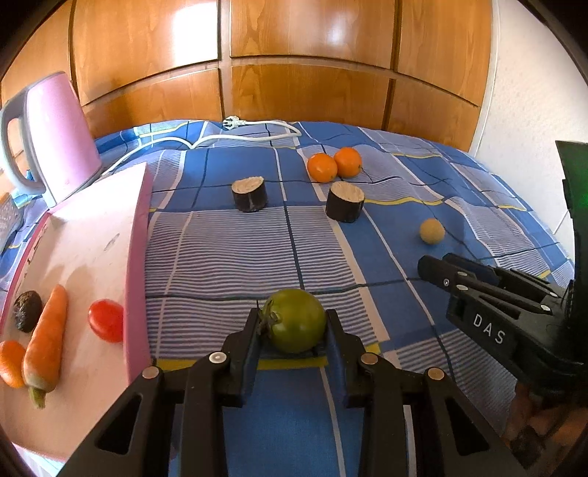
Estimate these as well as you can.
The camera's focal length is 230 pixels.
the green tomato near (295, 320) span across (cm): 3
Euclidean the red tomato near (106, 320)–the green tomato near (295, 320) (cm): 11
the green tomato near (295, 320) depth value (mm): 101
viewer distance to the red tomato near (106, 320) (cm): 9
